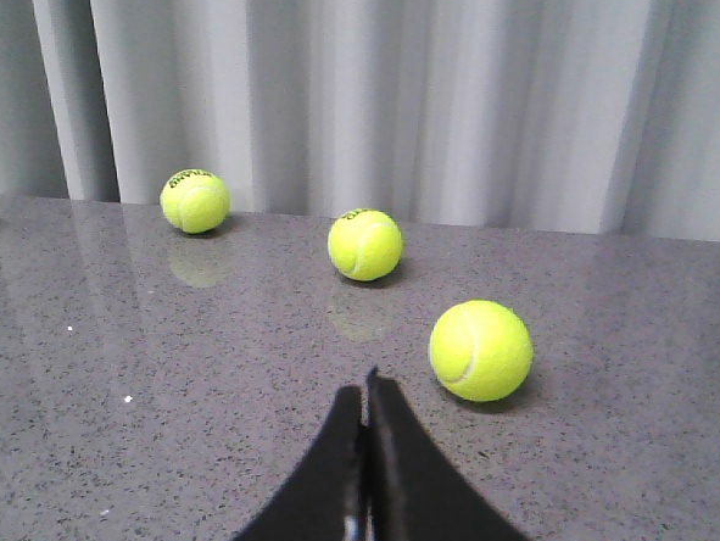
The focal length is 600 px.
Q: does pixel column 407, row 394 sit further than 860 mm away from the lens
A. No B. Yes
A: A
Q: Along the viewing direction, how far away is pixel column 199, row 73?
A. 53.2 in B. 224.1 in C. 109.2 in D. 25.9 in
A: D
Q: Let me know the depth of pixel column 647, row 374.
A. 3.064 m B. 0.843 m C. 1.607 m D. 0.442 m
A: D
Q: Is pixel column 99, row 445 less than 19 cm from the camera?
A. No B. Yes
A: A
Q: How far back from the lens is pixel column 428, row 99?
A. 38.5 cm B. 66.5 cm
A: B
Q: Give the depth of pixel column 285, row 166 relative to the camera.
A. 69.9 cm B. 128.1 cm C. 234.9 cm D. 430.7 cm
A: A
